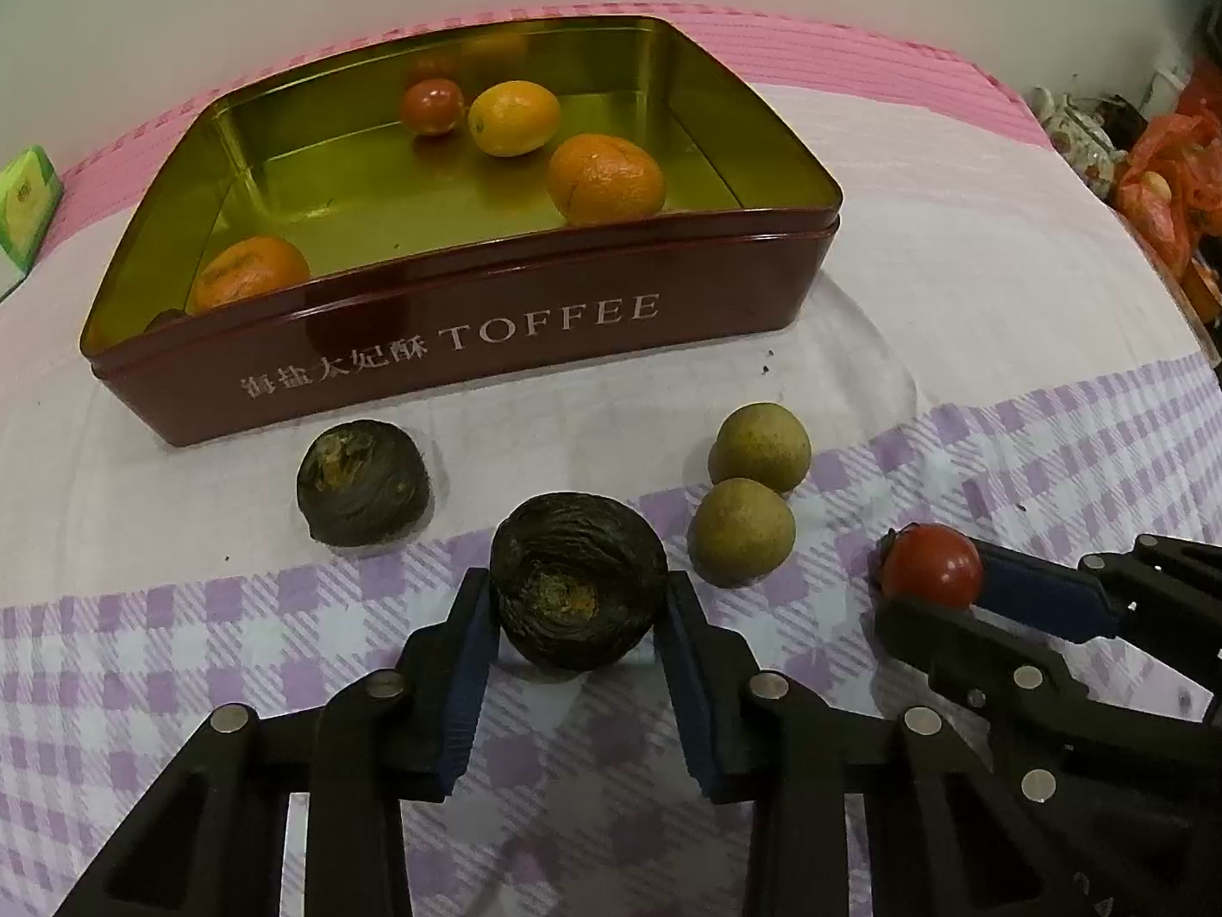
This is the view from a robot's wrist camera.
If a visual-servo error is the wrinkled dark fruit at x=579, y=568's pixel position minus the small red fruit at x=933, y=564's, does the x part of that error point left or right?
left

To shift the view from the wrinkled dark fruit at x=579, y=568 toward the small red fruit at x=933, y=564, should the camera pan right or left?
right

